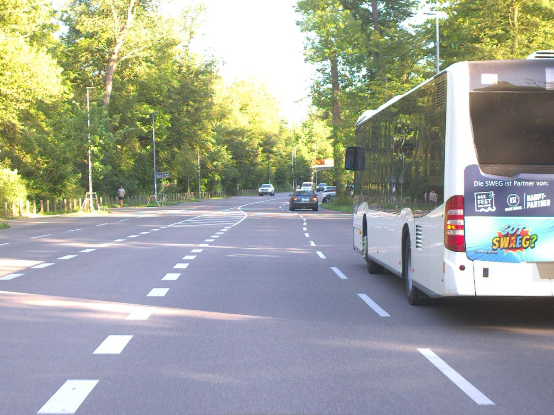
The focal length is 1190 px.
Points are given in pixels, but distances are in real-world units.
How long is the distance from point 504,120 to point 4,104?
42319 millimetres

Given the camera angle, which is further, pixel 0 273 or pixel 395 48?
pixel 395 48

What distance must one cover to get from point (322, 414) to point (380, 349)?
3.38m

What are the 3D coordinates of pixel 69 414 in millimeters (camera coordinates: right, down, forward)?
(-1402, 1390, 8001)

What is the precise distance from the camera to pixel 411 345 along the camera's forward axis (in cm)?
1168

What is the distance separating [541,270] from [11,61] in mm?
39896

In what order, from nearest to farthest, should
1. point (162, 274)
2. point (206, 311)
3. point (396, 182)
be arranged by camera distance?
1. point (206, 311)
2. point (396, 182)
3. point (162, 274)

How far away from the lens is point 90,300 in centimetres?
1594

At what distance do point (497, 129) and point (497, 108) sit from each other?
8.5 inches

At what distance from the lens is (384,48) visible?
76.3 m

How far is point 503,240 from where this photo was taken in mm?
11608

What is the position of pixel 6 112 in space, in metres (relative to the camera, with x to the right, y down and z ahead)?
(-13.56, -4.71, 59.26)

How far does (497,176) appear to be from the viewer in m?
11.6

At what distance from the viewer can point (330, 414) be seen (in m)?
8.09

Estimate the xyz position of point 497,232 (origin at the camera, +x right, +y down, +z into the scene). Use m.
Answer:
(2.15, 0.24, 11.61)

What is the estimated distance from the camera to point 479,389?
920cm

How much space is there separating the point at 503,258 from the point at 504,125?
1293 millimetres

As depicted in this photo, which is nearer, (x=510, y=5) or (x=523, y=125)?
(x=523, y=125)

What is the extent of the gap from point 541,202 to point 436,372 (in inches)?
98.7

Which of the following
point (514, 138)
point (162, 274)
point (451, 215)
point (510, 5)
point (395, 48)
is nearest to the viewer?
point (514, 138)

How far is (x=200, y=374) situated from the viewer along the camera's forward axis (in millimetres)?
9717

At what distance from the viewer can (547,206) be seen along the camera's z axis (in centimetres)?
1159

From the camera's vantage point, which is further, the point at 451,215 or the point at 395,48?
the point at 395,48
